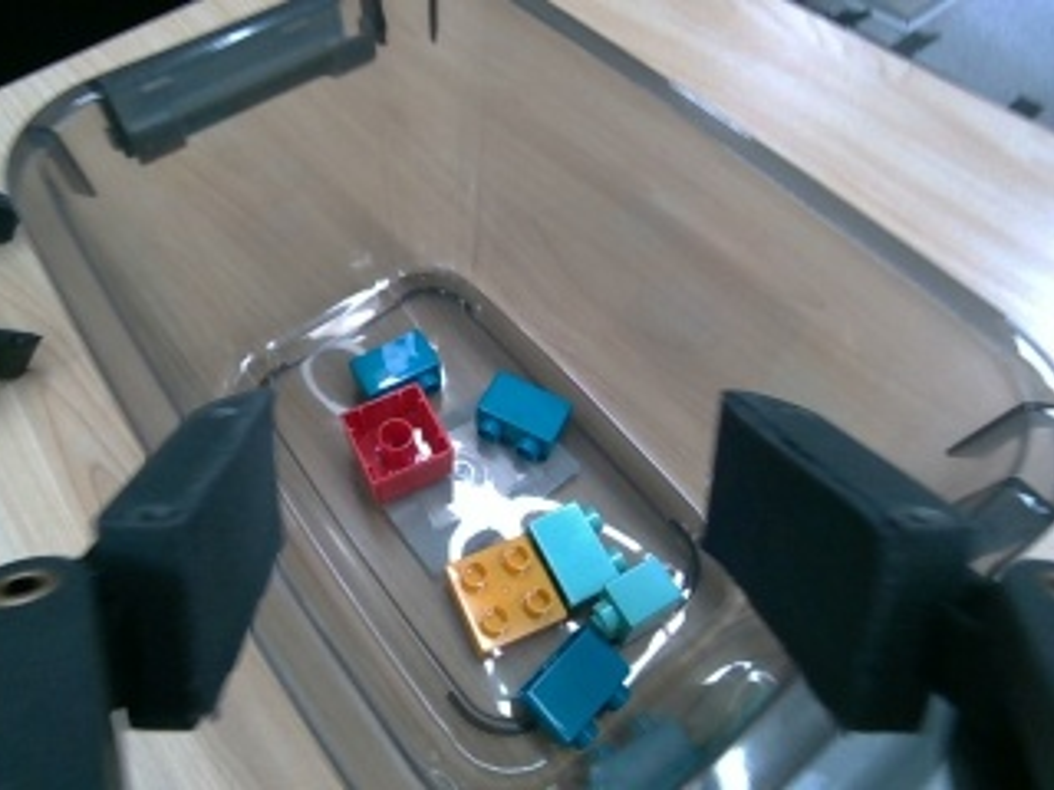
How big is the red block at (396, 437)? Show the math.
True size ≈ 3.7 cm
Endpoints: (379, 396), (419, 490)
Size in the image = √((419 - 379)² + (490 - 396)²) = 102 px
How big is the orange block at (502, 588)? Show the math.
True size ≈ 3.2 cm
Endpoints: (484, 548), (525, 638)
Size in the image = √((525 - 484)² + (638 - 548)²) = 99 px
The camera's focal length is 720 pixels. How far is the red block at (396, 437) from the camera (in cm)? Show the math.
Depth = focal length · true size / size in the image = 720 · 3.7 / 102 = 26.1 cm
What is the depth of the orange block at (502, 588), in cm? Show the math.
Depth = focal length · true size / size in the image = 720 · 3.2 / 99 = 23.3 cm
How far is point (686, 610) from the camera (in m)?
0.25
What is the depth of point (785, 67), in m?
0.40
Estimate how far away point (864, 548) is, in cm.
7.0
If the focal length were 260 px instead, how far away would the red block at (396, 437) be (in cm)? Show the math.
Depth = focal length · true size / size in the image = 260 · 3.7 / 102 = 9.4 cm
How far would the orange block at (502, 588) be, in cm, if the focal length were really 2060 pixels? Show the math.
Depth = focal length · true size / size in the image = 2060 · 3.2 / 99 = 66.6 cm
